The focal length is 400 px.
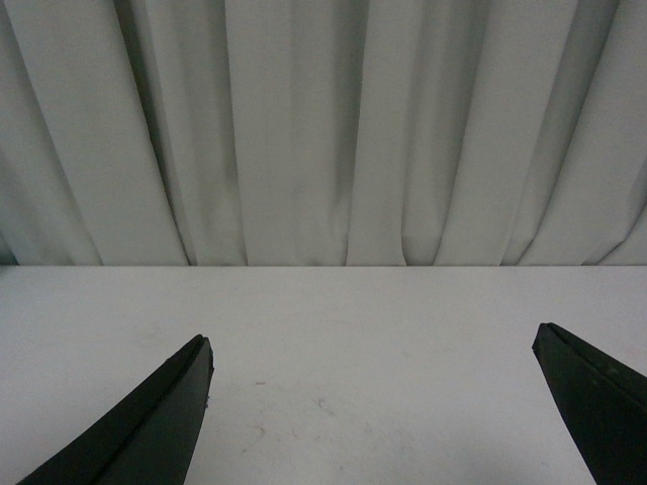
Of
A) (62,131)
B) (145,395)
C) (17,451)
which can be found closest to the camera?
(145,395)

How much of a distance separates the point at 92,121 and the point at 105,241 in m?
0.184

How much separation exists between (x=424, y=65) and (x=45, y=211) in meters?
0.523

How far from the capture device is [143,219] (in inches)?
21.48

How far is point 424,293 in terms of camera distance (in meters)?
0.542

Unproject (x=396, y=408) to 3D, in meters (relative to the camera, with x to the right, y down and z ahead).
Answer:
(0.070, 0.155, 0.385)

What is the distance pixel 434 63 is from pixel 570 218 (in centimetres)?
27.6

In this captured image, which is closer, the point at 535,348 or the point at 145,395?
the point at 145,395

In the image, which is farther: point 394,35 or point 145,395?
point 394,35

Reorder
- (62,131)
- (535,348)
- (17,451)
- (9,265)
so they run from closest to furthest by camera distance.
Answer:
(535,348)
(17,451)
(62,131)
(9,265)

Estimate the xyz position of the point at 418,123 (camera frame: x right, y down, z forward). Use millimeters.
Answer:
(109, -143, 465)

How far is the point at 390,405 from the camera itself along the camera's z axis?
1.269 feet

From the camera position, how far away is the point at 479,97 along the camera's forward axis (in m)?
0.433

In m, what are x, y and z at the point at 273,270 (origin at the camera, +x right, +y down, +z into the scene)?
(-0.074, 0.034, 0.591)

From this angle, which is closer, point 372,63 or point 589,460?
point 589,460

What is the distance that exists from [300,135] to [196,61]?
5.38 inches

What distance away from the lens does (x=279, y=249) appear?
22.70 inches

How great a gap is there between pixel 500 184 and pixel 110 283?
0.536 m

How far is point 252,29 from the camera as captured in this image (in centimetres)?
39.9

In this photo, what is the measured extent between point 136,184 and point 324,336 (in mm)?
304

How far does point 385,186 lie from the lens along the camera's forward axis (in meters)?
0.500

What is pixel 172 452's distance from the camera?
0.079 meters

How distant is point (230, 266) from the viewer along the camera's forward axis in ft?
1.968
